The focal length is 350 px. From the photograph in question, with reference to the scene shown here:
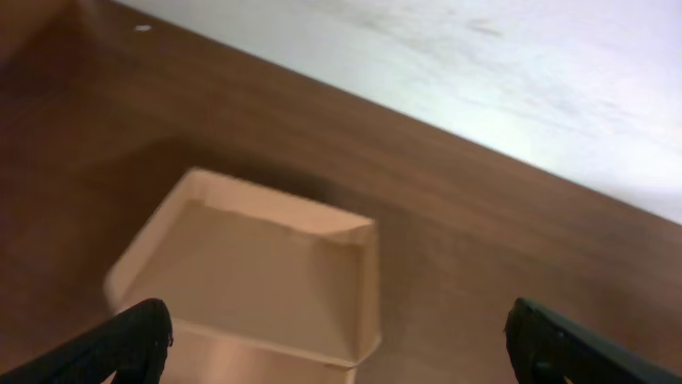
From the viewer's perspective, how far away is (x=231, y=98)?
0.476 metres

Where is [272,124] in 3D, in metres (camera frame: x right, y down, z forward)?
(-0.096, -0.094, 0.473)

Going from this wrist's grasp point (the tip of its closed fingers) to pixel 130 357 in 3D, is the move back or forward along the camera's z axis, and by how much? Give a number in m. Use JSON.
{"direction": "back", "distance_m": 0.017}

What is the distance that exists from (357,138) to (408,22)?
0.162 meters

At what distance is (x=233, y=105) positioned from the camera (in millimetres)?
473

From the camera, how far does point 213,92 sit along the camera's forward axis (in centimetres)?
47.4

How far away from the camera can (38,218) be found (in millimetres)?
367

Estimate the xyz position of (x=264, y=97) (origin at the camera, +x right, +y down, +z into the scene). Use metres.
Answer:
(-0.109, -0.135, 0.488)

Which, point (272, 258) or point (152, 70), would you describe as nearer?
point (272, 258)

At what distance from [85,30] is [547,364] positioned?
618 millimetres

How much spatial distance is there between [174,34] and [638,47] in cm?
57.2

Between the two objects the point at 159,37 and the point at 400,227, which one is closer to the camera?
the point at 400,227

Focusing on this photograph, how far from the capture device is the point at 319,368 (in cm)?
36.6

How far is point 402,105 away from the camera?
515mm

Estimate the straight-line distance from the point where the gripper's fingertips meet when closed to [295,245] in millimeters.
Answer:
314

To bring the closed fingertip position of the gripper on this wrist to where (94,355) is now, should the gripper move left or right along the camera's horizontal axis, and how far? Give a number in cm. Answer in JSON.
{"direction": "left", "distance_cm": 4.8}

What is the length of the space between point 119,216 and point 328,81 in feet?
1.075

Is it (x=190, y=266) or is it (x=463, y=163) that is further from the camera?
(x=463, y=163)

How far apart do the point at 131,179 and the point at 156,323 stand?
1.236ft

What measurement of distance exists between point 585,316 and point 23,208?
689 millimetres

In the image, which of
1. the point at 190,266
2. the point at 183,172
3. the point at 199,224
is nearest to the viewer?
the point at 190,266

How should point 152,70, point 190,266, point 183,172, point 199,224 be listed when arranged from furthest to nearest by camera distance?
point 152,70
point 183,172
point 199,224
point 190,266

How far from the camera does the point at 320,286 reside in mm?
386

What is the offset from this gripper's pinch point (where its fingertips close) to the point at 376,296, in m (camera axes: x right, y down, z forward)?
(0.041, 0.085, 0.305)

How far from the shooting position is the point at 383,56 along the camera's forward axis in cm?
44.8

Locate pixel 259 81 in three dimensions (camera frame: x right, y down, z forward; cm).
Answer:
(-11.9, -16.0, 49.7)

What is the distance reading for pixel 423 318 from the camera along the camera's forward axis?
1.348 feet
